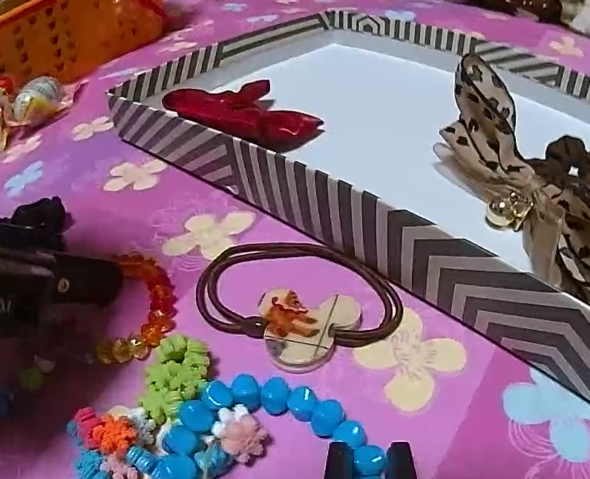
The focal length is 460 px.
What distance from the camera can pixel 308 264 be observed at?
18.7 cm

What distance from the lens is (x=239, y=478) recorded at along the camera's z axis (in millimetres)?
120

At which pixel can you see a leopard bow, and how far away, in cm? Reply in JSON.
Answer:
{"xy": [546, 185], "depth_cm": 18.1}

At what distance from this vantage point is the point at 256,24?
538 mm

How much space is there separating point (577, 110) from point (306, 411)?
28.6 centimetres

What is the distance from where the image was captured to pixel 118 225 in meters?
0.228

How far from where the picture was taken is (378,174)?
0.232 m

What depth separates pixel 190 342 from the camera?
5.83 inches

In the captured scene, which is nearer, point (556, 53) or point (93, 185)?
point (93, 185)

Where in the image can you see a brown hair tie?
(295, 304)

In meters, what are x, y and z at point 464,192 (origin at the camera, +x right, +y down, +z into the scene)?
(0.081, -0.025, 0.214)

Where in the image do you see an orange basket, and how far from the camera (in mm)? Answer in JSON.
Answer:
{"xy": [56, 23], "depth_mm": 431}

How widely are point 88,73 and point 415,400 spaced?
531 millimetres

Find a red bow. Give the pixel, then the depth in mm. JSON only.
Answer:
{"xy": [243, 115], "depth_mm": 241}

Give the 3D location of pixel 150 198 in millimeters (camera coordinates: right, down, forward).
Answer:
(-79, -25, 244)

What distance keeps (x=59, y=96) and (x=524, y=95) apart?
400 mm

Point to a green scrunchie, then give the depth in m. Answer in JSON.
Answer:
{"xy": [177, 368], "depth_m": 0.145}

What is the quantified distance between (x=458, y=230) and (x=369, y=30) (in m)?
0.266

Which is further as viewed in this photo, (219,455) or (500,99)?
(500,99)

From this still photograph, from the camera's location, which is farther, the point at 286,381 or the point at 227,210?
the point at 227,210

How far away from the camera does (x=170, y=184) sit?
0.253m

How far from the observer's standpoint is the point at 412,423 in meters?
0.127

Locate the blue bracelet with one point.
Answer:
[273, 408]
